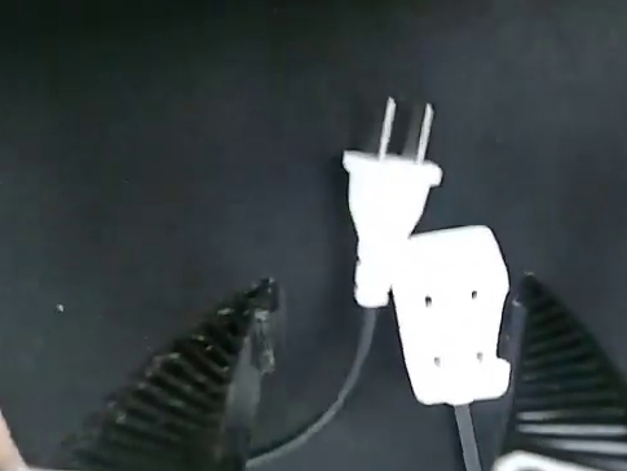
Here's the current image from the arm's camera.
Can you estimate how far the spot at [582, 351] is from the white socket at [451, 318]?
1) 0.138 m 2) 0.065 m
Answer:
2
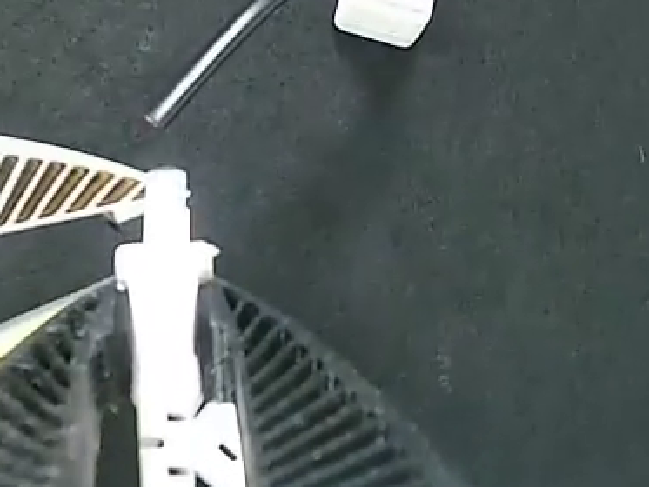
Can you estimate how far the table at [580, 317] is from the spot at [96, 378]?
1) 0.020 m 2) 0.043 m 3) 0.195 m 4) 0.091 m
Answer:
3
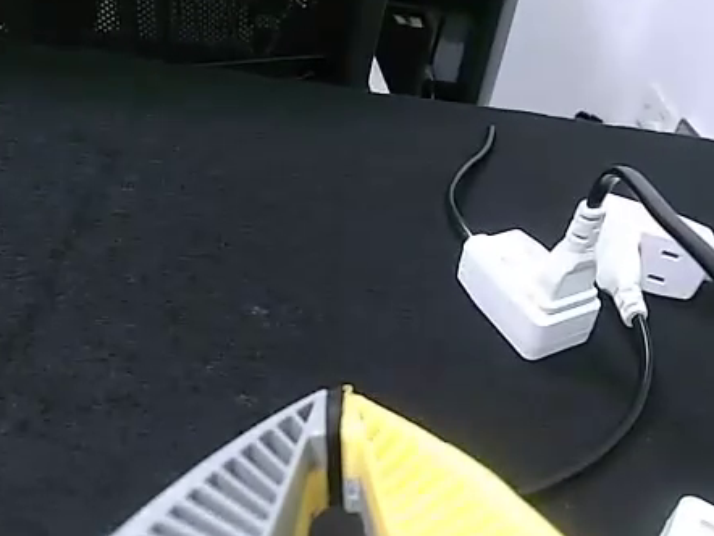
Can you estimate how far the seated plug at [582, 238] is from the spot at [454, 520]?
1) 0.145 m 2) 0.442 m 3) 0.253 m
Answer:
1
